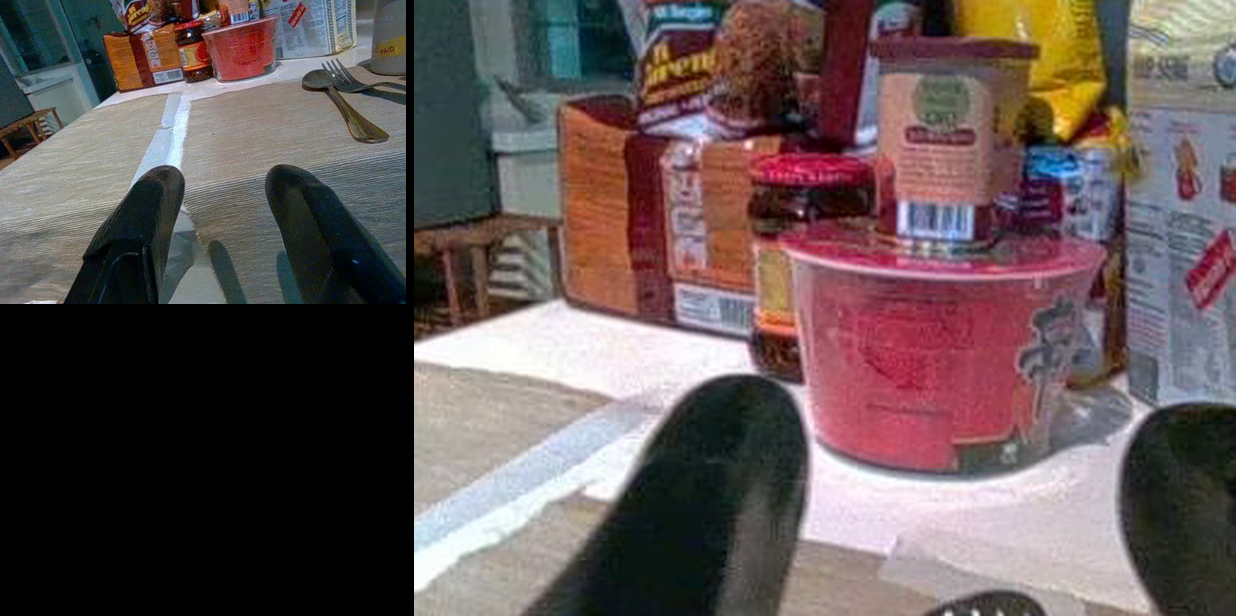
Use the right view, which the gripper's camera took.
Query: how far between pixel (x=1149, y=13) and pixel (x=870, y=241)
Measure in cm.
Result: 16.2 cm.
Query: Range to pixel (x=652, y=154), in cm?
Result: 54.4 cm.
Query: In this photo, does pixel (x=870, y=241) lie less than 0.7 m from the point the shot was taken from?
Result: Yes.
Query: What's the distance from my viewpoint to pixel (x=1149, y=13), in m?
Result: 0.419 m.
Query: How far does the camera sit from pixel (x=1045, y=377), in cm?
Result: 36.2 cm.
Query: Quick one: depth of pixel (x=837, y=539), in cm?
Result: 31.5 cm.
